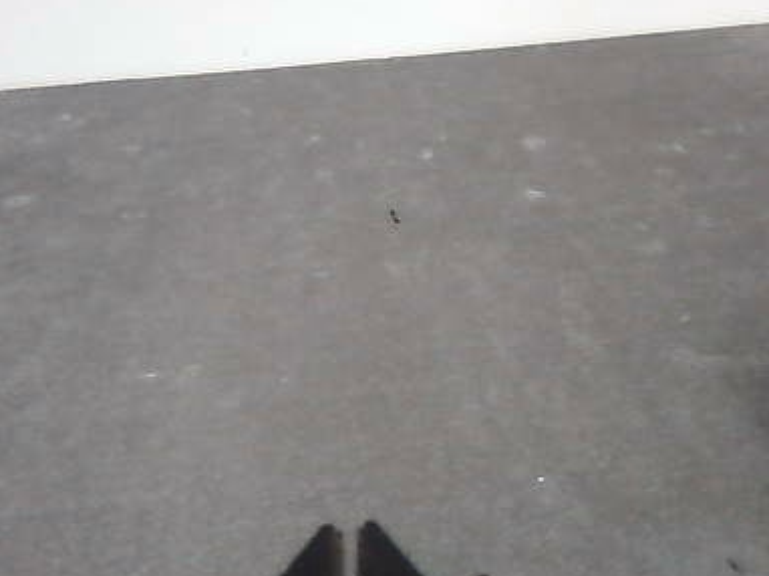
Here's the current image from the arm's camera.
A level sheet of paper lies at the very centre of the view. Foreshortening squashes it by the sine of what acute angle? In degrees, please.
30

